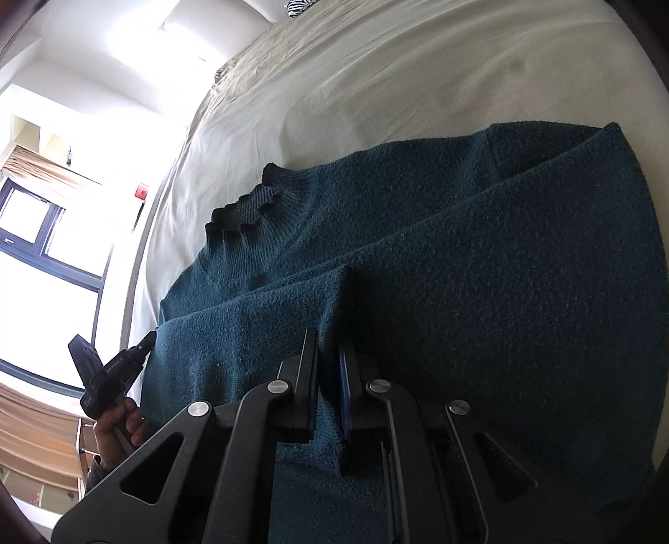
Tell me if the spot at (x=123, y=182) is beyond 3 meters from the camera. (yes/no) No
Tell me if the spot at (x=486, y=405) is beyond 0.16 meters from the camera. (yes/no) No
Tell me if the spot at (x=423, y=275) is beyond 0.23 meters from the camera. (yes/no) No
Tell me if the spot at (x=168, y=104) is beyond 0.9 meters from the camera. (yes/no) Yes
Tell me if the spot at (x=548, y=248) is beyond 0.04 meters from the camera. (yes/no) Yes
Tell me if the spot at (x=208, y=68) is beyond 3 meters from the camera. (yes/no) No
